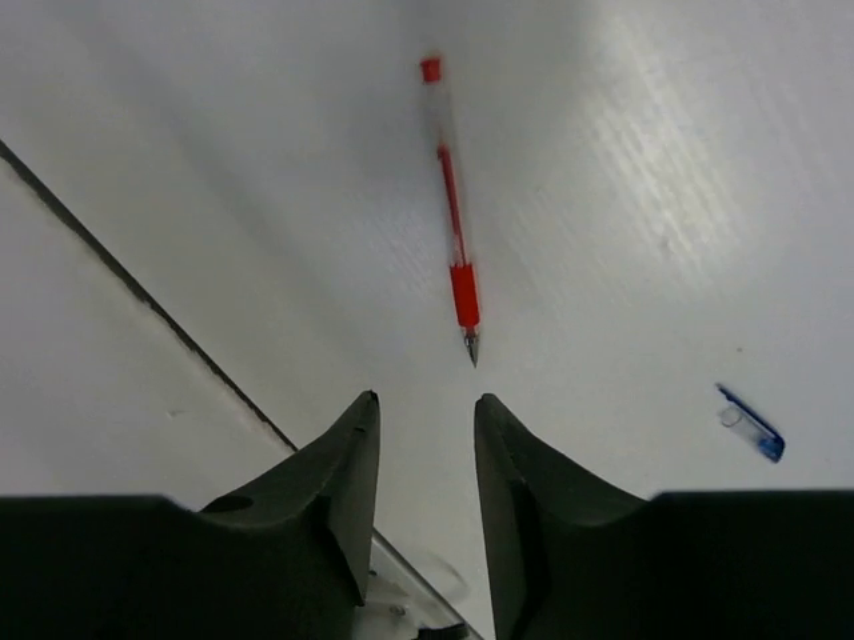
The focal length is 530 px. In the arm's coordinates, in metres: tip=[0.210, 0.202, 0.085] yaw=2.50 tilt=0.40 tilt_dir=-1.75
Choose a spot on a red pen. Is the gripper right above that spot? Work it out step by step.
Red pen: pixel (463, 286)
Going straight down, the gripper lands at: (469, 268)
Error right in the picture ≈ -0.002 m
Error up in the picture ≈ -0.009 m
Picture right, in the arm's axes = (cos(yaw), sin(yaw)) = (cos(2.50), sin(2.50)) = (-0.801, 0.598)
Picture up, in the arm's axes = (-sin(yaw), cos(yaw)) = (-0.598, -0.801)
Move = error right * picture right + error up * picture up = -0.002 * (-0.801, 0.598) + (-0.009) * (-0.598, -0.801) = (0.007, 0.006) m
Target = tip + move = (0.210, 0.202) + (0.007, 0.006) = (0.217, 0.208) m
Distance to move = sqrt(0.007^2 + 0.006^2) = 0.009 m
Lined up (within 0.02 m)? 0.009 < 0.02, so yes
